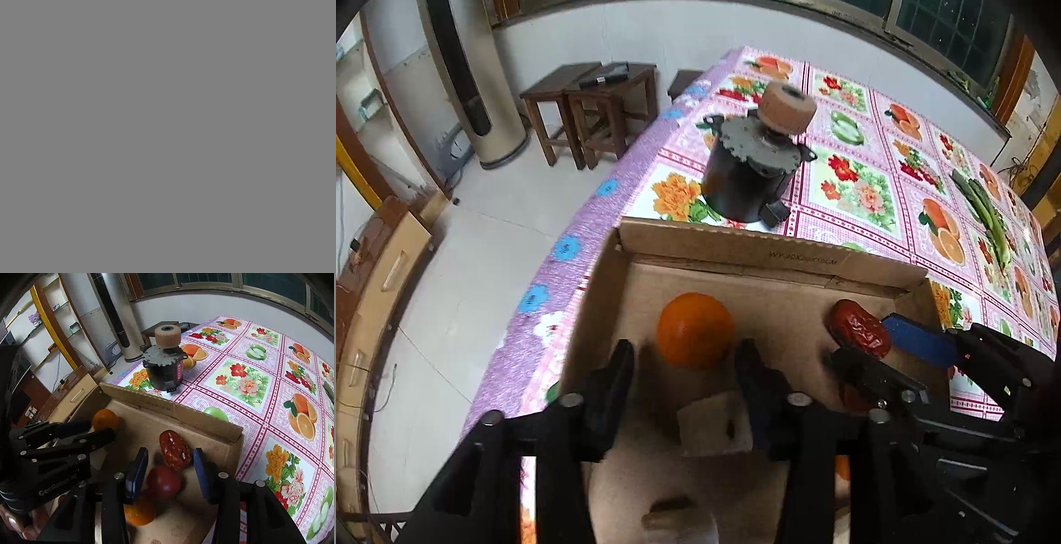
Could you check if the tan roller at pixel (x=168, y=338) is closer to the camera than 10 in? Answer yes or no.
Yes.

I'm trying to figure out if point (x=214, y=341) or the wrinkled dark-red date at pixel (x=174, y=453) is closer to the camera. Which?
wrinkled dark-red date at pixel (x=174, y=453)

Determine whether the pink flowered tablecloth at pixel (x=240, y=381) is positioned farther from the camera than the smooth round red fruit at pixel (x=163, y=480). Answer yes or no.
Yes.

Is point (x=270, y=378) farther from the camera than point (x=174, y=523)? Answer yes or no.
Yes.

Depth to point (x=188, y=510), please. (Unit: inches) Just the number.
3.9

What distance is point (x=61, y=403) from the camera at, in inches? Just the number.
47.3

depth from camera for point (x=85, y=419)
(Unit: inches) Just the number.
6.9

